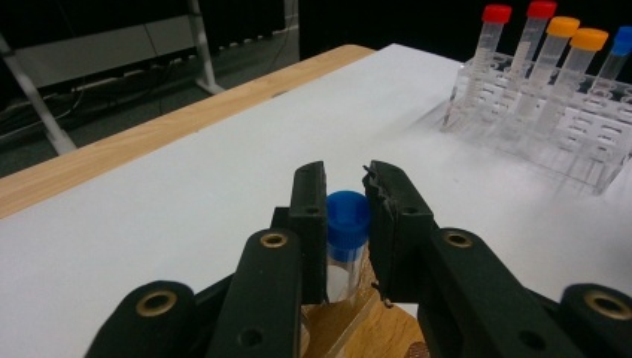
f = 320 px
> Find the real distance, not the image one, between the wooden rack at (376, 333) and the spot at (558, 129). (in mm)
It's about 262mm.
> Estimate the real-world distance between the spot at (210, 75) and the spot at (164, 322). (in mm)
~1812mm
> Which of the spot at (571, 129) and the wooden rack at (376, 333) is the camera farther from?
the spot at (571, 129)
